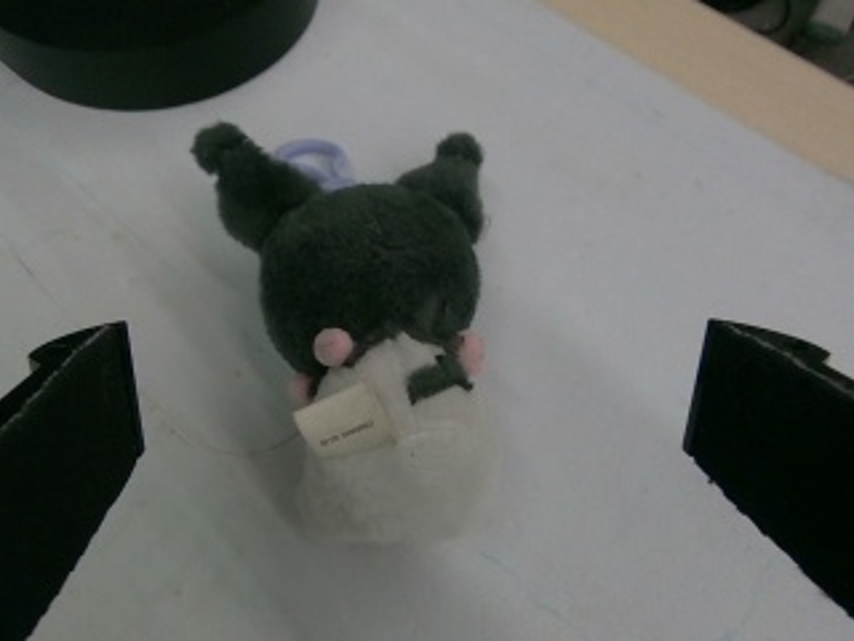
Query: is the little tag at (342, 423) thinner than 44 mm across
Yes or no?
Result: Yes.
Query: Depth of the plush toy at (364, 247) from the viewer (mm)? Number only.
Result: 151
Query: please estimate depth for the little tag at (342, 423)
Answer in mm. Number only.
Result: 126
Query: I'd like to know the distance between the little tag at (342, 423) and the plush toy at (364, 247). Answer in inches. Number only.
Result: 1.9
